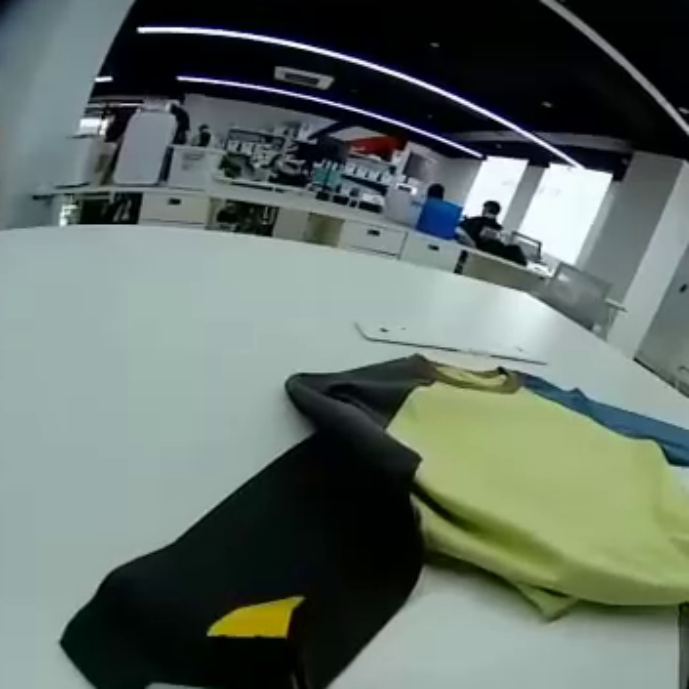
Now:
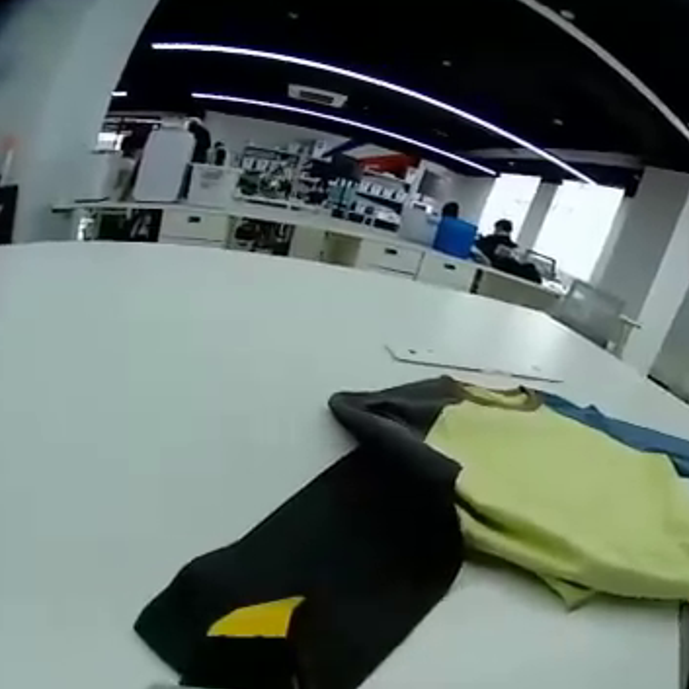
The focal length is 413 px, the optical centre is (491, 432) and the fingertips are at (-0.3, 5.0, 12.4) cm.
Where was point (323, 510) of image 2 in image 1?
[258, 511]
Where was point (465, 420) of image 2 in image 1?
[436, 403]
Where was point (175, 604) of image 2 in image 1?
[105, 614]
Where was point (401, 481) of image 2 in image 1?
[354, 473]
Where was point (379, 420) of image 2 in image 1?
[338, 405]
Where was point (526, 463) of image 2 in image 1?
[501, 451]
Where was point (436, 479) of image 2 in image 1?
[393, 471]
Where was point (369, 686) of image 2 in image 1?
out of view
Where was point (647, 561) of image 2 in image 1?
[636, 562]
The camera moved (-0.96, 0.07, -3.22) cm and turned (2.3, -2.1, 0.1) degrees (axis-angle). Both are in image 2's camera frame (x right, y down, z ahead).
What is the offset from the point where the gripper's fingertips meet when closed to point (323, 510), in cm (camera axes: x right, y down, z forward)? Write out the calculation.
Same point in image 1: (258, 511)
Lens distortion: too large to triangulate
Depth: about 22.0 cm
Right of the camera: about -9.7 cm
Down from the camera: about 4.5 cm
Offset = (right, down, depth) - fingertips = (-9.7, 4.5, 22.0) - (-0.3, 5.0, 12.4) = (-9.4, -0.5, 9.6) cm
Is that point where the fingertips would close? no
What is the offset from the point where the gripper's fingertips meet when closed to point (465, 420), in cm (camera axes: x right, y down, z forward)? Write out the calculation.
Same point in image 1: (436, 403)
Lens distortion: small
Corrected for the turn = (436, 403) rotated by (-2.3, 2.1, -0.1) degrees = (451, 420)
Disparity in x = 451 - 465 = -14 px
Pixels from centre = 451 - 491 = -40 px
Depth = (focal length * move right - pixels from centre * move ahead) / disparity = (413 * (-0.96) - (-40) * (-3.22)) / (-14) = (-396.48 - 128.8) / (-14) = -525.28 / (-14) = 37.5 cm
Right of the camera = (x - centre x) * depth / focal length = (465 - 491) * 37.5 / 413 = -2.4 cm
Down from the camera = (y - centre y) * depth / focal length = (420 - 432) * 37.5 / 413 = -1.1 cm
Offset = (right, down, depth) - fingertips = (-2.4, -1.1, 37.5) - (-0.3, 5.0, 12.4) = (-2.1, -6.1, 25.1) cm
Is that point where the fingertips would close? no
